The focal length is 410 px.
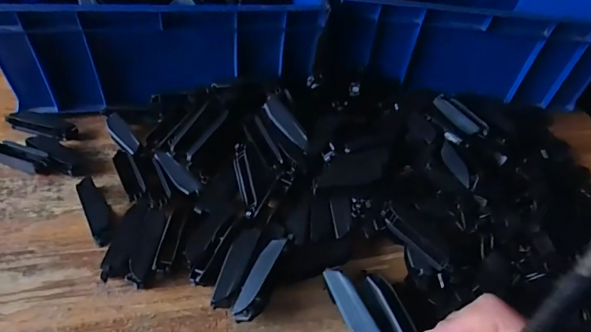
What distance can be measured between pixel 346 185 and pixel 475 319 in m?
0.199

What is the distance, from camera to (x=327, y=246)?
35.6 cm

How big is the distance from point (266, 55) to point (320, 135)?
11.5 cm

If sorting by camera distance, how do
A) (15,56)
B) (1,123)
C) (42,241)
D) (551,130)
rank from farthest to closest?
(551,130) > (1,123) > (15,56) > (42,241)

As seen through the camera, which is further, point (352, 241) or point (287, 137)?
point (287, 137)

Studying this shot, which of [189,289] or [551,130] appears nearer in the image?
[189,289]

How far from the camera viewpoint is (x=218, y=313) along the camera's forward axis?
0.319 m

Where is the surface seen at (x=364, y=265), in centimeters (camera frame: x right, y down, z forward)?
(6.0, 8.6, 35.4)

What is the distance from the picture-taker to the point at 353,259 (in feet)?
1.177

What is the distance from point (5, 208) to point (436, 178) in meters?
0.400

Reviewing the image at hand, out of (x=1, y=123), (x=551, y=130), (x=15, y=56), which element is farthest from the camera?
(x=551, y=130)

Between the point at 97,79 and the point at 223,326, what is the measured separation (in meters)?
0.289

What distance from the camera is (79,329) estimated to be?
11.85 inches

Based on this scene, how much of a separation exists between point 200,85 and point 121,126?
9.9 cm

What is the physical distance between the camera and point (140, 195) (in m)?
0.368

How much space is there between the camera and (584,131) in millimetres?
518

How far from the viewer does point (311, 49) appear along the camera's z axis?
0.456 meters

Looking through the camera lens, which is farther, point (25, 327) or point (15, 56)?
point (15, 56)

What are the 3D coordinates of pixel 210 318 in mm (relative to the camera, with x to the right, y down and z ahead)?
(-66, 117, 315)

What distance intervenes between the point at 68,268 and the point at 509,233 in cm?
37.5

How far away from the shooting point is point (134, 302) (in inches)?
12.49

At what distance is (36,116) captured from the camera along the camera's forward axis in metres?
0.439

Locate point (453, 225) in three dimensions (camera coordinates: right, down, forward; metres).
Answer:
(0.143, 0.054, 0.371)
